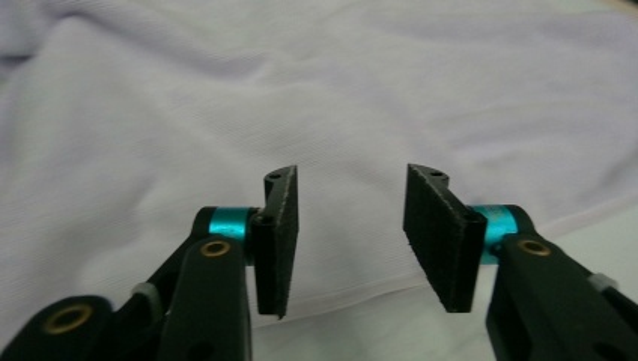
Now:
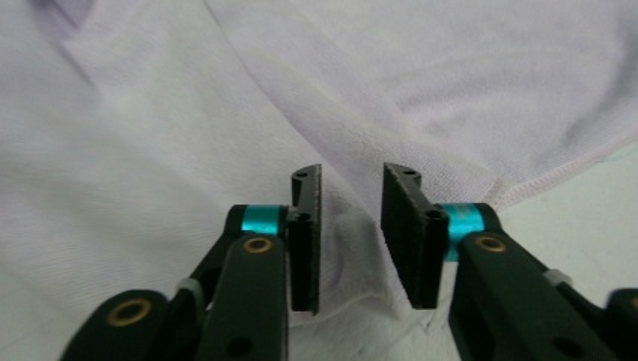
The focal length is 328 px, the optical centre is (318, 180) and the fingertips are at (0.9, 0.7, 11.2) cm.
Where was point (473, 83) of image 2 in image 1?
[519, 127]
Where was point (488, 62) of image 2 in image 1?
[532, 109]
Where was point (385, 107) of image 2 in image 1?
[438, 144]
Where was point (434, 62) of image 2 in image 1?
[483, 107]
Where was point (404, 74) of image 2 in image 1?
[455, 117]
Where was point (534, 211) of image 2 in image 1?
[580, 243]
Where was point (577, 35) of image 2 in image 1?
[611, 89]
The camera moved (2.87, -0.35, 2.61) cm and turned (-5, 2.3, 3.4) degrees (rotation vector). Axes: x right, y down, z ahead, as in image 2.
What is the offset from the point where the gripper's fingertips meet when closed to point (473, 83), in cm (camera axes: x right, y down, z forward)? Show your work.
Match in image 1: (519, 127)
Lens distortion: small
With the camera's turn undone = (519, 127) rotated by (5, -2.3, -3.4) degrees = (501, 87)
Parallax in x = 501 - 473 = 28 px
Pixels from centre = 501 - 318 = 183 px
Depth = (focal length × move right - pixels from centre × move ahead) / parallax = (328 × 2.87 - 183 × 2.61) / 28 = (941.36 - 477.63) / 28 = 463.73 / 28 = 16.6 cm
Right of the camera = (x - centre x) × depth / focal length = (473 - 318) × 16.6 / 328 = 7.8 cm
Down from the camera = (y - centre y) × depth / focal length = (83 - 180) × 16.6 / 328 = -4.9 cm
From the fingertips = (right, down, depth) - fingertips = (7.8, -4.9, 16.6) - (0.9, 0.7, 11.2) = (6.9, -5.6, 5.4) cm
Between the fingers? no
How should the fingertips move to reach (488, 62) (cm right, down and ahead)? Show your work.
Match in image 1: (532, 109)
Lens distortion: small
With the camera's turn undone = (532, 109) rotated by (5, -2.3, -3.4) degrees = (513, 68)
Parallax in x = 513 - 488 = 25 px
Pixels from centre = 513 - 318 = 195 px
Depth = (focal length × move right - pixels from centre × move ahead) / parallax = (328 × 2.87 - 195 × 2.61) / 25 = (941.36 - 508.95) / 25 = 432.41 / 25 = 17.3 cm
Right of the camera = (x - centre x) × depth / focal length = (488 - 318) × 17.3 / 328 = 9.0 cm
Down from the camera = (y - centre y) × depth / focal length = (62 - 180) × 17.3 / 328 = -6.2 cm
From the fingertips = (right, down, depth) - fingertips = (9.0, -6.2, 17.3) - (0.9, 0.7, 11.2) = (8.1, -6.9, 6.1) cm
Between the fingers? no
